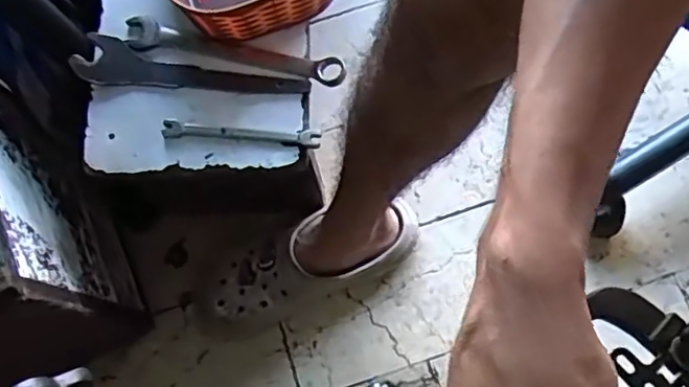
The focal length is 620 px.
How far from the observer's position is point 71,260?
57.9 centimetres

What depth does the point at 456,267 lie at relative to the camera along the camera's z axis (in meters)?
0.734

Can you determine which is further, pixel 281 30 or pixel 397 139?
pixel 281 30

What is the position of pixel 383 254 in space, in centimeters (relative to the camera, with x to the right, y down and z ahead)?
(4.4, 6.9, 70.4)

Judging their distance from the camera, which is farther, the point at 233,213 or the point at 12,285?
the point at 233,213

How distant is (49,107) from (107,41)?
11.5 cm

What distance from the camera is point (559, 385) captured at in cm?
23.3

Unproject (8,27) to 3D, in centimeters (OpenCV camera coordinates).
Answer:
(-29.0, -14.3, 53.8)

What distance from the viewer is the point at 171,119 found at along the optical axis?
0.537 metres

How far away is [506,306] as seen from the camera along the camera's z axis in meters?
0.236

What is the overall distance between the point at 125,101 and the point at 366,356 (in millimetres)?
377

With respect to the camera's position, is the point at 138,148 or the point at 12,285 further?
the point at 138,148

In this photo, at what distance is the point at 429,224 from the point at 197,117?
326 mm

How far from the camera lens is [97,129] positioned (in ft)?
1.781

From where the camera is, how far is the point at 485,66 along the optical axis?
35.3 centimetres

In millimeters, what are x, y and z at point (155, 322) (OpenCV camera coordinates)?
(-221, 151, 737)

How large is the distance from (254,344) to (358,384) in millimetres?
126

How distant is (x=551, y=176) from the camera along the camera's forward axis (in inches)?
9.24

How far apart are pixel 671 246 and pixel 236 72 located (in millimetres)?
533

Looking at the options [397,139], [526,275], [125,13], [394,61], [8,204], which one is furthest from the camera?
[125,13]

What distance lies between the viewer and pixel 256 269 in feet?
2.269

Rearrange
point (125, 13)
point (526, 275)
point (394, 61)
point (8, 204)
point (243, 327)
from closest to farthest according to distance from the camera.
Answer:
point (526, 275) → point (394, 61) → point (8, 204) → point (125, 13) → point (243, 327)

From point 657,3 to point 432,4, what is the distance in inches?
4.09
